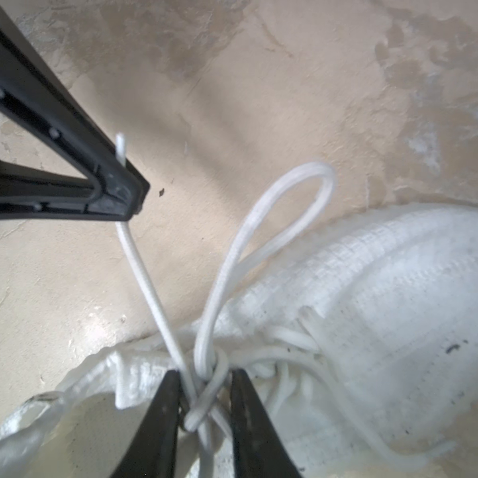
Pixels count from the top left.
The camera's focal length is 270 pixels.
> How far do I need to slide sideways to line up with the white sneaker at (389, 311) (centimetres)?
8 centimetres right
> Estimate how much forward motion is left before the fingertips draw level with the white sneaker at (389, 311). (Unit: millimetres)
32 millimetres
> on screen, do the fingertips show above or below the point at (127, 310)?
below
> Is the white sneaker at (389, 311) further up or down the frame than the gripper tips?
up
